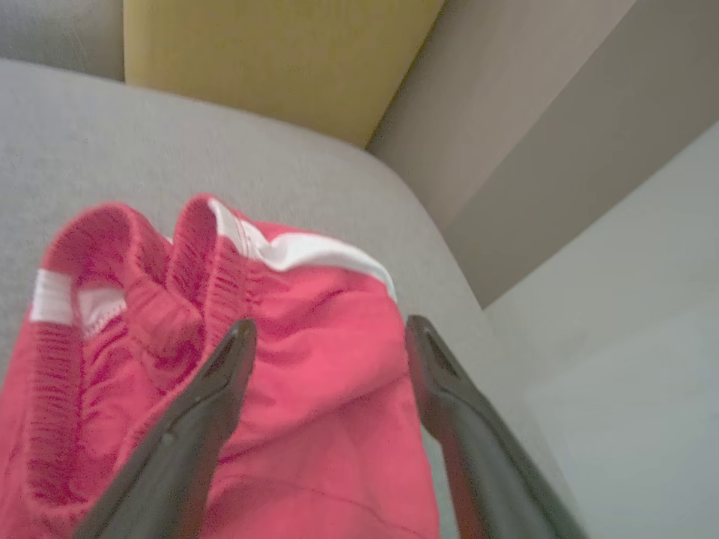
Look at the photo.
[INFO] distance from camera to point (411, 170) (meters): 0.48
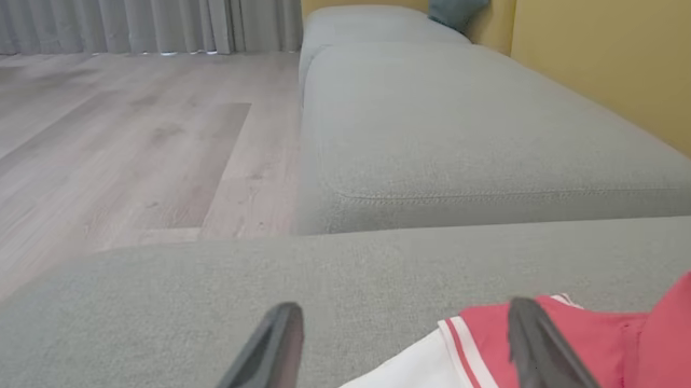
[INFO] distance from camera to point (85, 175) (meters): 1.68
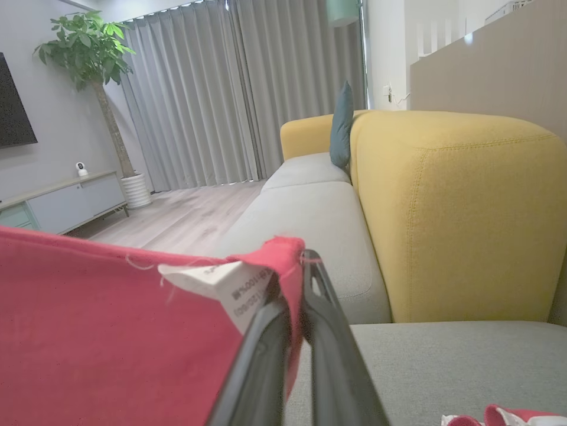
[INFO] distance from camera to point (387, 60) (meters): 2.12
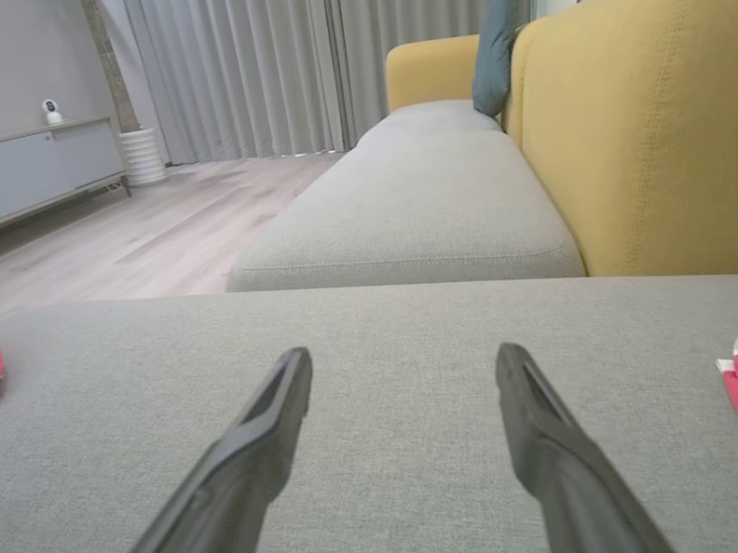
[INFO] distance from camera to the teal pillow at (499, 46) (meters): 1.71
